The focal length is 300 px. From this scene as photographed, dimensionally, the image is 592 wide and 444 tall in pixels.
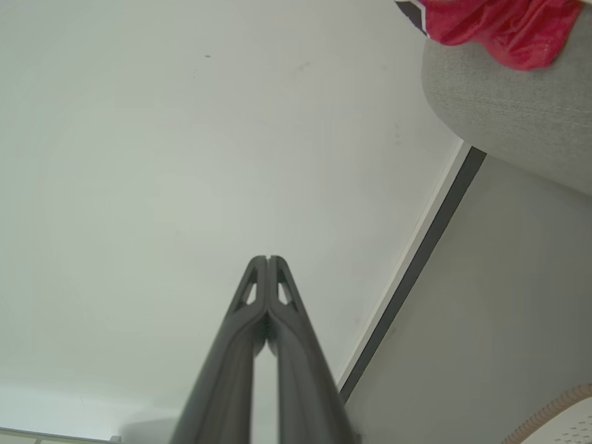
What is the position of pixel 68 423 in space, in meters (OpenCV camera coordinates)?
(-0.777, 0.686, 0.895)

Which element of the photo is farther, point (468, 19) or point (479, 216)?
point (479, 216)

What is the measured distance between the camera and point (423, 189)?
26.79 inches

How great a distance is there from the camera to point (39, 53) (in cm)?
48.2

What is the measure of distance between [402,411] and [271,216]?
1.912 ft

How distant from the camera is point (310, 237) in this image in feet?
2.290

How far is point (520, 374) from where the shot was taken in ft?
1.624

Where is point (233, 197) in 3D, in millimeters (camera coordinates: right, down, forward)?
(-133, -52, 634)

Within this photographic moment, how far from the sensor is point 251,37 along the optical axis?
0.521 m

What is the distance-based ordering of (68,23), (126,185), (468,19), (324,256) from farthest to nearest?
(324,256), (126,185), (68,23), (468,19)

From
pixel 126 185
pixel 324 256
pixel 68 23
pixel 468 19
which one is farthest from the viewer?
pixel 324 256

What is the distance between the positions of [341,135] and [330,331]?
0.524m

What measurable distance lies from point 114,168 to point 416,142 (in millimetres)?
603

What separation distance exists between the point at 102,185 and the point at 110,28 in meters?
0.279

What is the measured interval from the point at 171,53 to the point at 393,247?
1.986ft

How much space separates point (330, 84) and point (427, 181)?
29.1 cm

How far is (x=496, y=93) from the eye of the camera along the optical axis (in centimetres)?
25.3

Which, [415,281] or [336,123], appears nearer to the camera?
[336,123]

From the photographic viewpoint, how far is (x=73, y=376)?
2.638 ft

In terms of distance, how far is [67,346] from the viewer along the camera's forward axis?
752mm

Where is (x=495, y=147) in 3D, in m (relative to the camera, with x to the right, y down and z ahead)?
(0.191, -0.071, 0.307)

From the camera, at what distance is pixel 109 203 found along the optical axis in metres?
0.606

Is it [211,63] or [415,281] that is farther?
[415,281]
